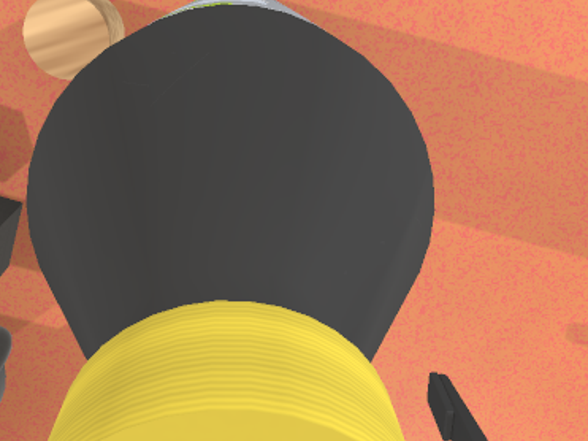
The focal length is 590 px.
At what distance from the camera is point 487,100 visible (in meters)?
0.25

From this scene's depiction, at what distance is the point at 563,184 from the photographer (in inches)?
10.62

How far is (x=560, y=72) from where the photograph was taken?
25.0 centimetres

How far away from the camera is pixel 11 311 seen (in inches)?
10.65

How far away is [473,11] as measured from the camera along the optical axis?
237mm

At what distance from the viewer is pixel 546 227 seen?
0.28 meters

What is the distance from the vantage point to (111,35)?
205mm

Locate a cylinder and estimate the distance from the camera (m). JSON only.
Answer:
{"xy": [70, 30], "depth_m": 0.199}

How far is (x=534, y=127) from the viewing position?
0.26 m

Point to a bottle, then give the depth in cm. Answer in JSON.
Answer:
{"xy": [229, 213], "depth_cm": 6.2}

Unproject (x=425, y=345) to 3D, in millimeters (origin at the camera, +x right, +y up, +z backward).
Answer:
(64, -61, -297)

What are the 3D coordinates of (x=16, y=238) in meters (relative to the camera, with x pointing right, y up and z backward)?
(-0.123, -0.008, -0.257)
